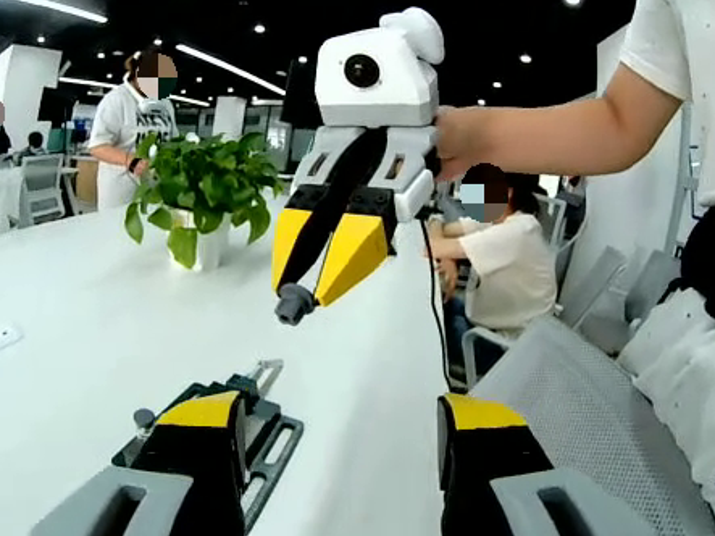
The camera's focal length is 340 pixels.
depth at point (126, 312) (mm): 454
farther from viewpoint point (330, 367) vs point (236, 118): point (236, 118)
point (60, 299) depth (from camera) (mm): 425
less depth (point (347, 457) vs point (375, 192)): point (375, 192)
